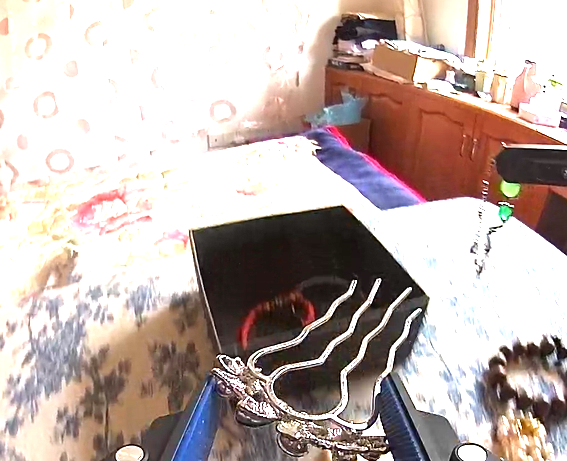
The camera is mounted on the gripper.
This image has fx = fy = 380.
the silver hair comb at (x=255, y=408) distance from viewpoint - 10 centimetres
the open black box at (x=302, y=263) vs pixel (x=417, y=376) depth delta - 8 centimetres
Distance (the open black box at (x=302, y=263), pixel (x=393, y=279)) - 9 centimetres
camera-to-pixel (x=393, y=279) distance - 24 centimetres
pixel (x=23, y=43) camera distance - 138 centimetres
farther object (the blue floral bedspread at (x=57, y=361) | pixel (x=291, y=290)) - Pixel (x=291, y=290)
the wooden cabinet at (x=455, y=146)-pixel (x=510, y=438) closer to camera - Pixel (x=510, y=438)
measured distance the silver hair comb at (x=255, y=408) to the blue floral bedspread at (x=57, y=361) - 22 centimetres
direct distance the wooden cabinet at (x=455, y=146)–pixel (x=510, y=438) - 151 centimetres
